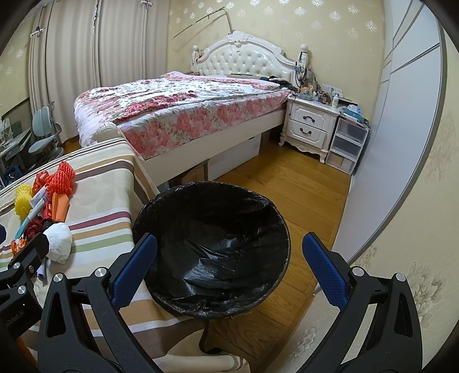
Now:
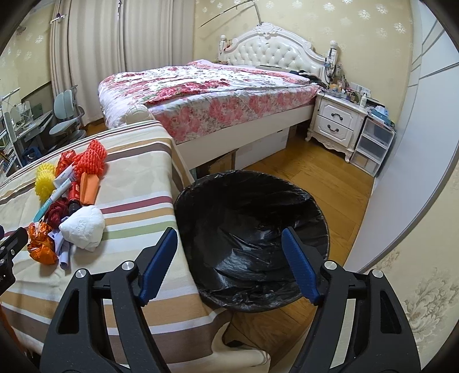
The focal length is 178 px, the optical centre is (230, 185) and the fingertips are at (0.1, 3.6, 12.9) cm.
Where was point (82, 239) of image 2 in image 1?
[54, 252]
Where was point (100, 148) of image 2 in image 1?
[68, 169]
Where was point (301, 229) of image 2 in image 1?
[263, 235]
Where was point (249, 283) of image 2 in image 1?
[215, 291]
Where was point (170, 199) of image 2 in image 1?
[128, 214]
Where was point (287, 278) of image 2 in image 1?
[251, 285]
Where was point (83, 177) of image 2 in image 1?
[53, 197]
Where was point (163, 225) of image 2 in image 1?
[121, 237]
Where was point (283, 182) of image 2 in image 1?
[242, 190]
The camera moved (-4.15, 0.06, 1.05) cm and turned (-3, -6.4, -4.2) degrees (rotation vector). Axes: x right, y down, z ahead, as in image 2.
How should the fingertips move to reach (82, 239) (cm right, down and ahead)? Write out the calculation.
Same point in image 1: (54, 252)
Lens distortion: too large to triangulate
Depth by eye: about 12.9 cm
Right of the camera: about -15.2 cm
Down from the camera: about 5.6 cm
Offset = (right, down, depth) - fingertips = (-15.2, 5.6, 12.9) - (0.1, 3.6, 12.9) = (-15.3, 2.0, 0.0) cm
Between the fingers? no
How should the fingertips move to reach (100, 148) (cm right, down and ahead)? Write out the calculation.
Same point in image 1: (68, 169)
Lens distortion: too large to triangulate
Depth by eye: about 23.5 cm
Right of the camera: about -21.9 cm
Down from the camera: about -6.2 cm
Offset = (right, down, depth) - fingertips = (-21.9, -6.2, 23.5) - (0.1, 3.6, 12.9) = (-22.0, -9.8, 10.6) cm
Between the fingers? no
